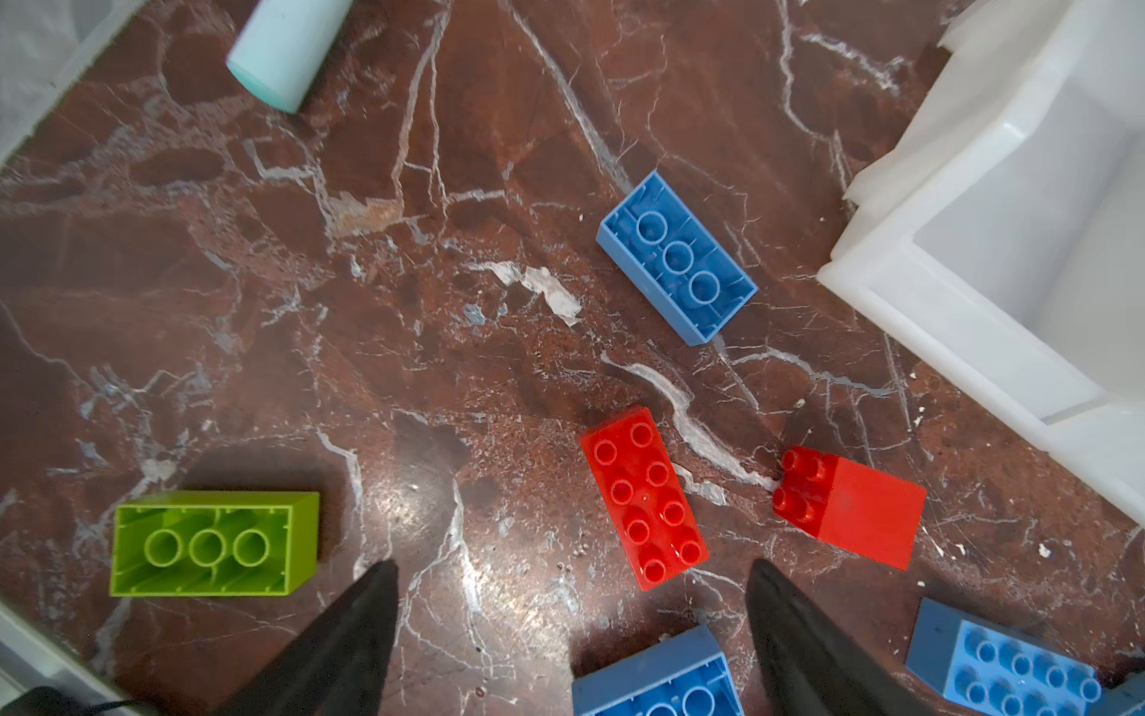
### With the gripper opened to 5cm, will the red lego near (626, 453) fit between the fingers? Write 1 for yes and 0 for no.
1

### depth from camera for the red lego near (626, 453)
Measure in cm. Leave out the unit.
16.6

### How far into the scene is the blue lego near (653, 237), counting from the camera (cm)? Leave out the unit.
17.6

